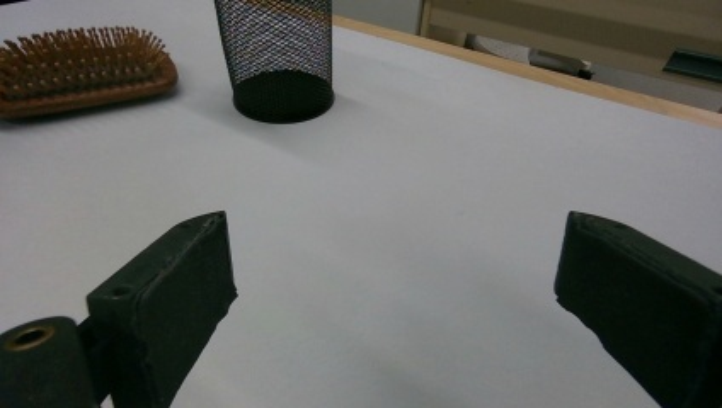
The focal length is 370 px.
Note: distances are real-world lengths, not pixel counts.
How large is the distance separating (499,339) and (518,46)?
1.87m

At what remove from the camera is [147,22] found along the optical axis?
426 mm

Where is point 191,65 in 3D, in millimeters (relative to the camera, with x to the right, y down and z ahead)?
(-159, -131, 347)

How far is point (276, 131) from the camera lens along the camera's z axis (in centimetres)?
27.0

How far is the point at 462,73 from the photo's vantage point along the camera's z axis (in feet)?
1.19

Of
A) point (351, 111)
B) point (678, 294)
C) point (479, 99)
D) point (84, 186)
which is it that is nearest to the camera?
point (678, 294)

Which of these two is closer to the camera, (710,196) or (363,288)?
(363,288)

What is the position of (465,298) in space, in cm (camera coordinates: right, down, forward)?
(4.9, 4.4, 17.2)

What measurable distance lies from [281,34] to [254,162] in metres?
0.09

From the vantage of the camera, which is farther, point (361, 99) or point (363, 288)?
point (361, 99)

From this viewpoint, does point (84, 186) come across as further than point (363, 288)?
Yes

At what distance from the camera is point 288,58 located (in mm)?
251

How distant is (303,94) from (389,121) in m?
0.07

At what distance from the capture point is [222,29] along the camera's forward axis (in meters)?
0.25

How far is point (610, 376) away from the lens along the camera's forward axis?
0.485ft

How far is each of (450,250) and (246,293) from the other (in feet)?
0.34

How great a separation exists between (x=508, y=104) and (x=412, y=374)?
0.837ft

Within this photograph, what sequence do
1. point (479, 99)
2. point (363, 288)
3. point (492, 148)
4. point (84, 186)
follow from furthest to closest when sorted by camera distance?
point (479, 99) > point (492, 148) > point (84, 186) > point (363, 288)

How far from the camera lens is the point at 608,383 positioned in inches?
5.75

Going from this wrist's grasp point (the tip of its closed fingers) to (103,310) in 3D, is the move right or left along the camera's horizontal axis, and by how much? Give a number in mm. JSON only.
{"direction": "left", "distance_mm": 50}

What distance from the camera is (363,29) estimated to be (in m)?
0.49

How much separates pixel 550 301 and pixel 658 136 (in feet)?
0.69

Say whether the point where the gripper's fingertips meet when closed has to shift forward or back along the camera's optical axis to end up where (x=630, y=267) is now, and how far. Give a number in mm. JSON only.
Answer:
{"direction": "back", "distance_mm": 37}

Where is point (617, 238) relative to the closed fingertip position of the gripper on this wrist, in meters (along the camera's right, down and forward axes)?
(0.048, 0.001, -0.031)

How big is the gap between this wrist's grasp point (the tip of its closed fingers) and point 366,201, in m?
0.11

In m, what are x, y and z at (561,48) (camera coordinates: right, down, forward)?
(0.684, -0.529, 1.252)

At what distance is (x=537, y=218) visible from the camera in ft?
0.70
